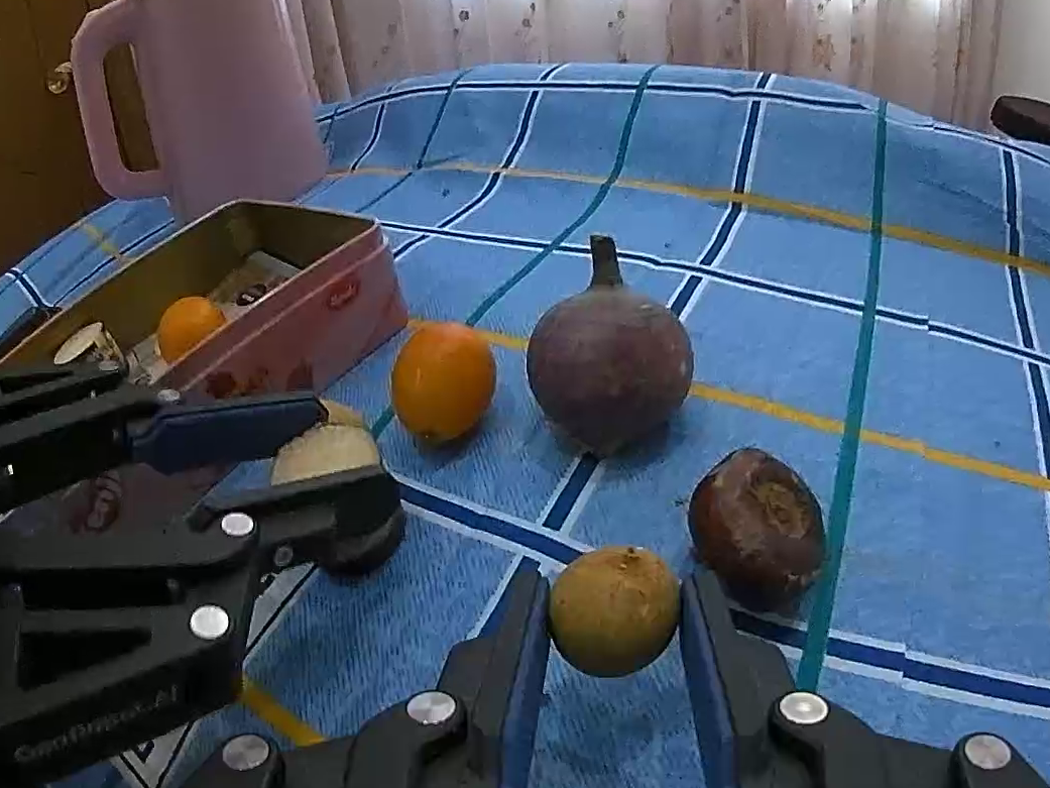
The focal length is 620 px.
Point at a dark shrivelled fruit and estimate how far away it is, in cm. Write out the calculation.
Position in the image: (610, 356)
Edge pixels: (559, 303), (660, 425)
Size in pixels = √((660 − 559)² + (425 − 303)²) = 158 px
Actual size ≈ 4.7 cm
Depth = focal length × actual size / size in pixels = 620 × 4.7 / 158 = 18.4 cm
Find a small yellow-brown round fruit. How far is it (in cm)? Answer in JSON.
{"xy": [615, 601], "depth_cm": 10.8}
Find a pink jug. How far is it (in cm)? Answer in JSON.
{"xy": [229, 101], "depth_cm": 34.3}
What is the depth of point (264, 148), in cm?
38.0
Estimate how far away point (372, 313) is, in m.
0.24
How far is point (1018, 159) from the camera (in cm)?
26.4
